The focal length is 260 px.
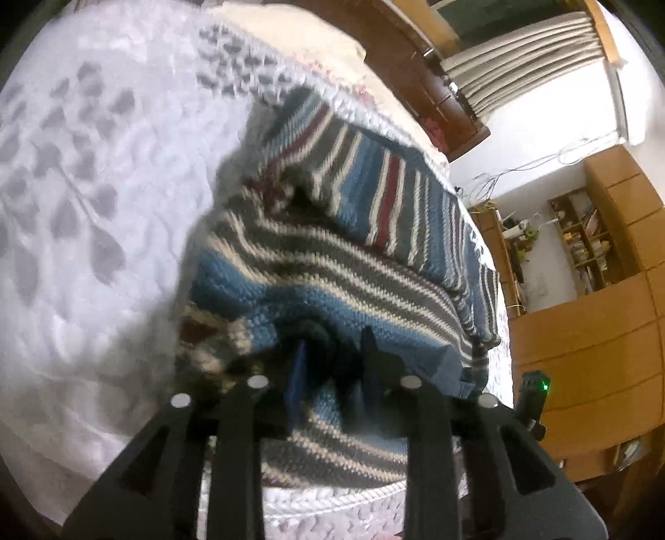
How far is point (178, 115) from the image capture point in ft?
0.476

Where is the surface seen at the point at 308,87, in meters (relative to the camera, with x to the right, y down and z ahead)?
(-0.031, -0.215, 0.237)

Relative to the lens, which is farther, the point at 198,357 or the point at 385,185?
the point at 385,185

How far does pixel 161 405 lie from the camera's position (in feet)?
0.336

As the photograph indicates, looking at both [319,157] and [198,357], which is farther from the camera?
[319,157]

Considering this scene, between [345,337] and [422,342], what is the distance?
110 mm

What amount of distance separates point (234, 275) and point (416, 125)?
1728mm

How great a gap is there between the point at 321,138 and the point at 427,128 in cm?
169.4

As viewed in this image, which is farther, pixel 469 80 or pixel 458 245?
pixel 469 80

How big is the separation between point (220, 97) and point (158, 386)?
0.841 ft

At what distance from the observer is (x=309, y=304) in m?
0.156

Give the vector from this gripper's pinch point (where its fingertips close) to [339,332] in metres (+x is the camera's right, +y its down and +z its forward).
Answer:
(0.003, 0.003, 0.029)

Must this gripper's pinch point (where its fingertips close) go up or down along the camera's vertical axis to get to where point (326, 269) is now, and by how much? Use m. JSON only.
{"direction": "up", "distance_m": 0.037}

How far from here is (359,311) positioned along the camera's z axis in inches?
7.50

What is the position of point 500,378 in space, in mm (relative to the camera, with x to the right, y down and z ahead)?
(385, 244, 465)

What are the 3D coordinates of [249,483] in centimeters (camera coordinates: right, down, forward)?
(-2.0, 4.9, 4.2)

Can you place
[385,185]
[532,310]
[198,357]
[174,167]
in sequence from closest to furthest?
[198,357], [174,167], [385,185], [532,310]

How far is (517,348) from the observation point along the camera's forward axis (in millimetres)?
1467

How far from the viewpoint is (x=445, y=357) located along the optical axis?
0.247 m

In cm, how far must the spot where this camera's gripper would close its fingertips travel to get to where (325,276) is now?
5.4

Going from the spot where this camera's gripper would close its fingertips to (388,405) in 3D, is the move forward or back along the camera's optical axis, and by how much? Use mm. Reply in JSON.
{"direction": "back", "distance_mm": 55}

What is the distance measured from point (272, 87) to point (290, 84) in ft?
0.101

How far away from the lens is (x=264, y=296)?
0.157 m

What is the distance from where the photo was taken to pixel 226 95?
20.2 centimetres

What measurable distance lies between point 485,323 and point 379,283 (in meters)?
0.334

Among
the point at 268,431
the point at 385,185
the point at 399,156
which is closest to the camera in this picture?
the point at 268,431

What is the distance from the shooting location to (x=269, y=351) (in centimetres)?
13.4
